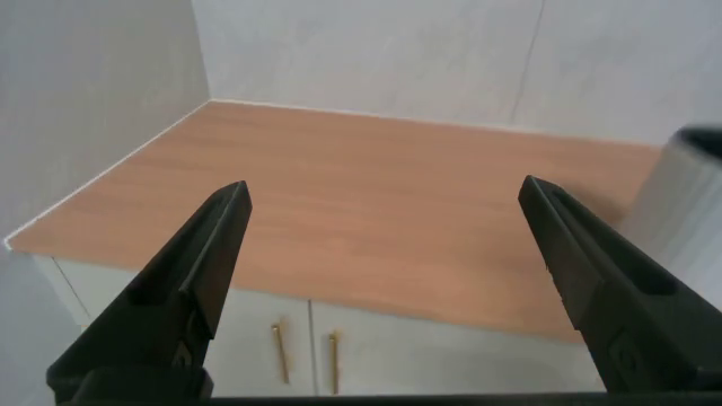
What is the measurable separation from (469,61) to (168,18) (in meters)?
0.683

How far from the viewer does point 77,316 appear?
589 millimetres

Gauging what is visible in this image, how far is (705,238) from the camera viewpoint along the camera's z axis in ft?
1.233

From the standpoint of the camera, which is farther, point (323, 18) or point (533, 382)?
point (323, 18)

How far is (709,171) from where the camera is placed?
14.12 inches

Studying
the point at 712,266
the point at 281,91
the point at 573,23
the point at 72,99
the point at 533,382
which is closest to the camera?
the point at 712,266

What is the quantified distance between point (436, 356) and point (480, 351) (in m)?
0.061

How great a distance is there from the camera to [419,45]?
83.1cm

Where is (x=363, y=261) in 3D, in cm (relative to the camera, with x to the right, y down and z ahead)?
(0.4, 7.5, 50.5)

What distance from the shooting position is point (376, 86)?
905 mm

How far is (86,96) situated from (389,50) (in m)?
0.616

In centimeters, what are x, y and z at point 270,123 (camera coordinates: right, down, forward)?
(-21.6, -19.9, 87.1)

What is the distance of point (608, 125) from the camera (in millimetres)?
866

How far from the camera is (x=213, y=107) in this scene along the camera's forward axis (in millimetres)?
943

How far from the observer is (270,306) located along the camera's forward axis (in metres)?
0.477

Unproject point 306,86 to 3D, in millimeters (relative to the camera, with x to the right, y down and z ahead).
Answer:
(-139, -309, 935)

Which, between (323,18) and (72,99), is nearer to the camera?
(72,99)

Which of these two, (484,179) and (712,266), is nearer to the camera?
(712,266)

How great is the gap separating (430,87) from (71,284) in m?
0.806

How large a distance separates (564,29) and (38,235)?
1.022m

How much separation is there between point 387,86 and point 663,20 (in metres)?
0.581

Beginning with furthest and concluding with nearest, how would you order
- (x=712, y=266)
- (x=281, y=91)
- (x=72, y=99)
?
(x=281, y=91) > (x=72, y=99) > (x=712, y=266)

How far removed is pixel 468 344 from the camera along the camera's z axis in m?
0.466
